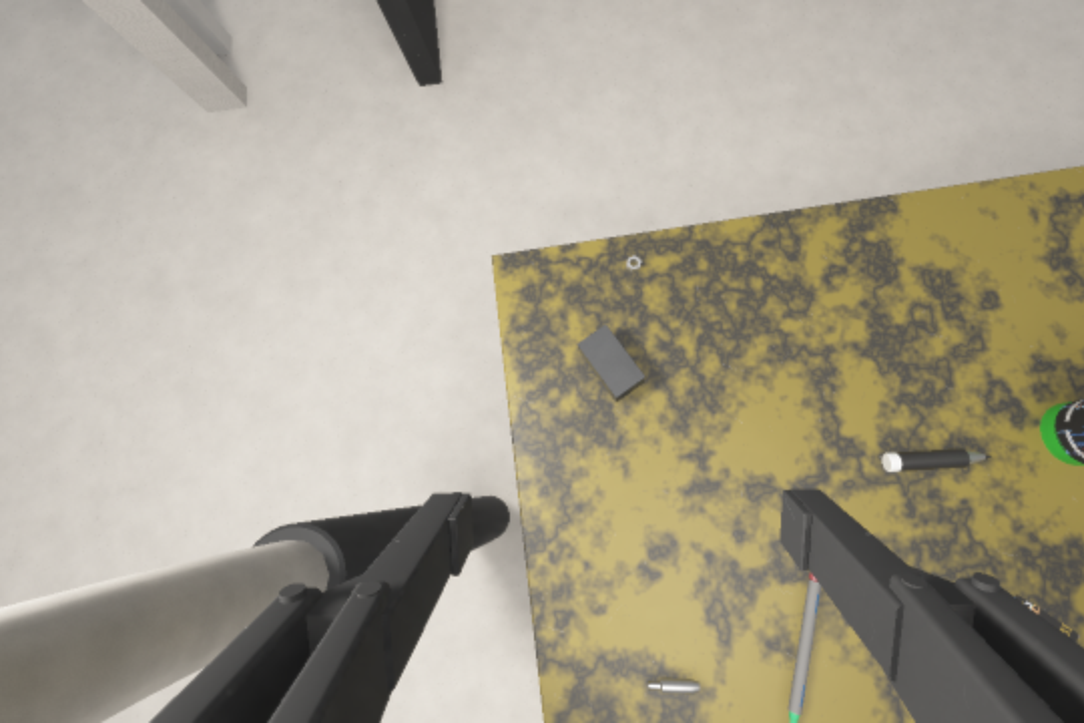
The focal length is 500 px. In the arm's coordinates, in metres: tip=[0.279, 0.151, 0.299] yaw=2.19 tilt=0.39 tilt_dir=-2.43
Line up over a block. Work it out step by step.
Block: pixel (611, 362)
Going straight down, the gripper lands at: (620, 491)
Error right in the image: about -0.006 m
Error up in the image: about 0.109 m
Image right, in the arm's axes = (cos(yaw), sin(yaw)) = (cos(2.19), sin(2.19)) = (-0.580, 0.814)
Image up, in the arm's axes = (-sin(yaw), cos(yaw)) = (-0.814, -0.580)
Move = error right * image right + error up * image up = -0.006 * (-0.580, 0.814) + 0.109 * (-0.814, -0.580) = (-0.085, -0.068) m
Target = tip + move = (0.279, 0.151) + (-0.085, -0.068) = (0.194, 0.083) m
Distance to move = sqrt((-0.085)^2 + (-0.068)^2) = 0.109 m
Lined up before the move (within 0.02 m)? 0.109 >= 0.02, so no
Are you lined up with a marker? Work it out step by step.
Marker: pixel (930, 460)
Going straight down, the gripper lands at: (620, 491)
Error right in the image: about 0.262 m
Error up in the image: about 0.022 m
Image right, in the arm's axes = (cos(yaw), sin(yaw)) = (cos(2.19), sin(2.19)) = (-0.580, 0.814)
Image up, in the arm's axes = (-sin(yaw), cos(yaw)) = (-0.814, -0.580)
Move = error right * image right + error up * image up = 0.262 * (-0.580, 0.814) + 0.022 * (-0.814, -0.580) = (-0.170, 0.201) m
Target = tip + move = (0.279, 0.151) + (-0.170, 0.201) = (0.109, 0.352) m
Distance to move = sqrt((-0.170)^2 + 0.201^2) = 0.263 m
Lined up (within 0.02 m)? 0.263 >= 0.02, so no
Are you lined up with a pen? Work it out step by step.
Pen: pixel (803, 649)
Going straight down, the gripper lands at: (620, 491)
Error right in the image: about 0.144 m
Error up in the image: about -0.124 m
Image right, in the arm's axes = (cos(yaw), sin(yaw)) = (cos(2.19), sin(2.19)) = (-0.580, 0.814)
Image up, in the arm's axes = (-sin(yaw), cos(yaw)) = (-0.814, -0.580)
Move = error right * image right + error up * image up = 0.144 * (-0.580, 0.814) + (-0.124) * (-0.814, -0.580) = (0.017, 0.189) m
Target = tip + move = (0.279, 0.151) + (0.017, 0.189) = (0.296, 0.340) m
Distance to move = sqrt(0.017^2 + 0.189^2) = 0.190 m
Lined up (within 0.02 m)? 0.190 >= 0.02, so no
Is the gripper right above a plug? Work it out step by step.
Plug: pixel (675, 685)
Going straight down, the gripper lands at: (620, 491)
Error right in the image: about 0.041 m
Error up in the image: about -0.148 m
Image right, in the arm's axes = (cos(yaw), sin(yaw)) = (cos(2.19), sin(2.19)) = (-0.580, 0.814)
Image up, in the arm's axes = (-sin(yaw), cos(yaw)) = (-0.814, -0.580)
Move = error right * image right + error up * image up = 0.041 * (-0.580, 0.814) + (-0.148) * (-0.814, -0.580) = (0.097, 0.119) m
Target = tip + move = (0.279, 0.151) + (0.097, 0.119) = (0.376, 0.270) m
Distance to move = sqrt(0.097^2 + 0.119^2) = 0.154 m
Lined up (within 0.02 m)? 0.154 >= 0.02, so no
